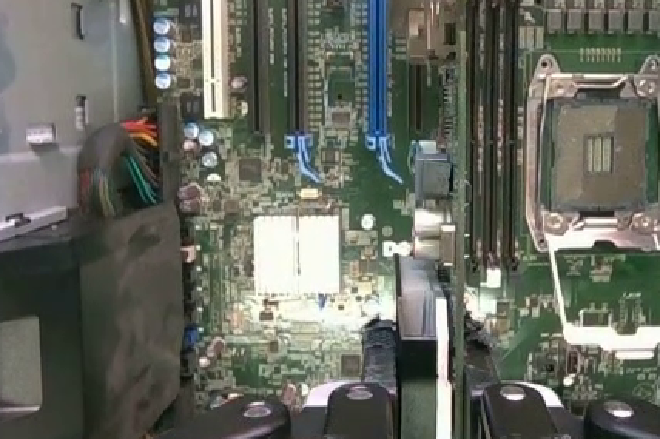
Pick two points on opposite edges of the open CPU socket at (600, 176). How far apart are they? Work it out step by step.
Actual size: about 13.9 cm
Endpoints: (591, 74), (618, 357)
Size in the image = sqrt((618 - 591)^2 + (357 - 74)^2) = 284 px
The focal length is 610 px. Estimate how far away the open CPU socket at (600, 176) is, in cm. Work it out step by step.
Distance = focal length * actual size / size in the image = 610 * 13.9 / 284 = 29.9 cm
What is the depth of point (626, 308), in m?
0.33
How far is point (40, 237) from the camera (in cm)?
20.3
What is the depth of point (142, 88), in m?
0.31
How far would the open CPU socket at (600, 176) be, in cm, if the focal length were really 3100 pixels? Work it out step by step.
Distance = focal length * actual size / size in the image = 3100 * 13.9 / 284 = 151.7 cm
